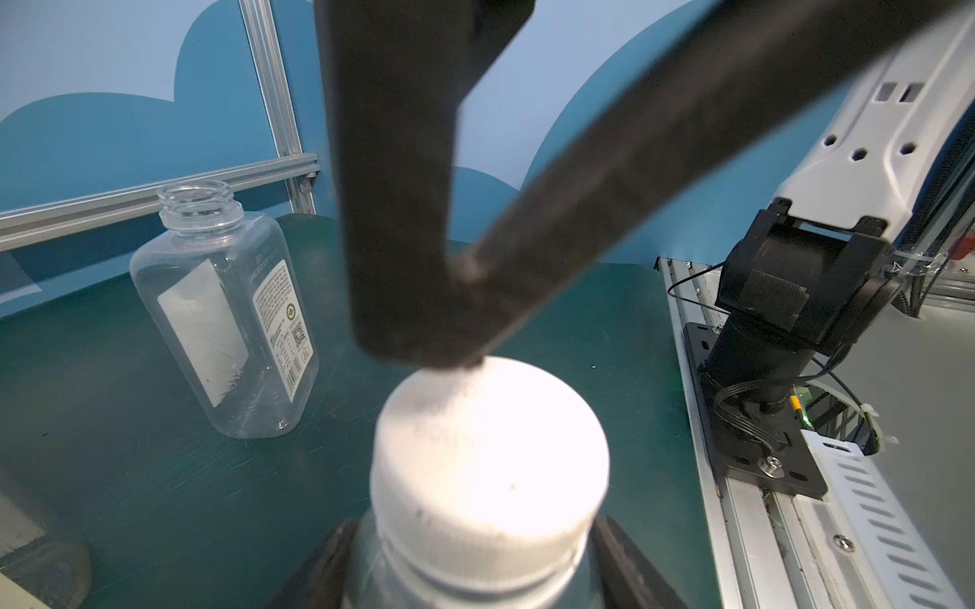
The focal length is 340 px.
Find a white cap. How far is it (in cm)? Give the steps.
Location: (489, 480)
Edge pixels: (373, 460), (606, 489)
Apparent span = √((606 − 373)² + (489 − 460)²) = 235 px
Real span ≈ 4.6 cm
Distance from the camera = focal length × real span / apparent span = 340 × 4.6 / 235 = 6.7 cm
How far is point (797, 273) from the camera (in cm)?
22.3
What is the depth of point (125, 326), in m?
0.35
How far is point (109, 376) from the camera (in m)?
0.29
